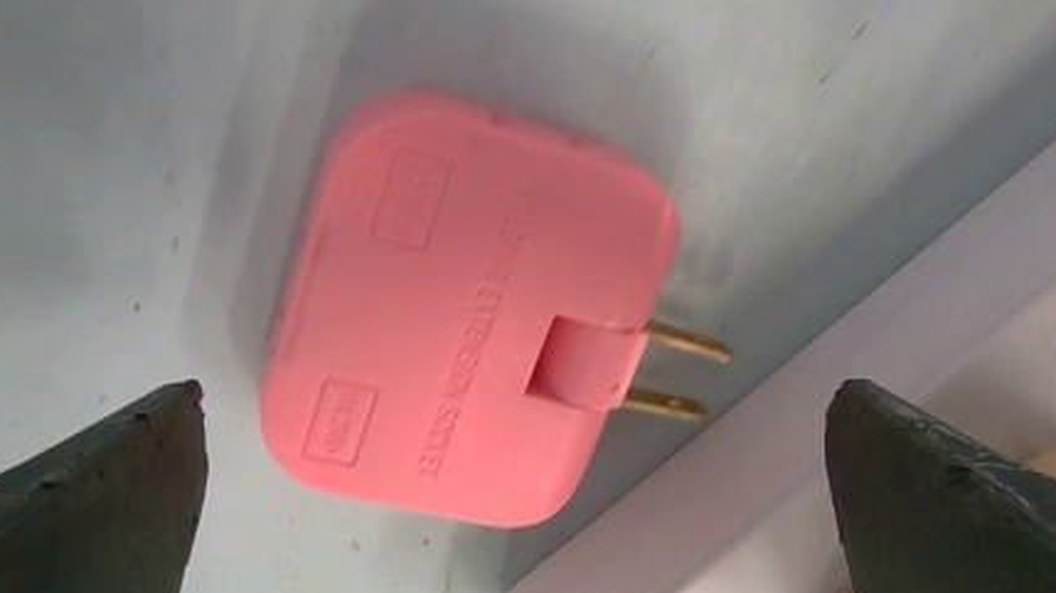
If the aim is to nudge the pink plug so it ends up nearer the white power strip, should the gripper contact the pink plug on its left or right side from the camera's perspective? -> left
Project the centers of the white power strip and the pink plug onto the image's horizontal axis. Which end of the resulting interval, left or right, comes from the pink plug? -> left
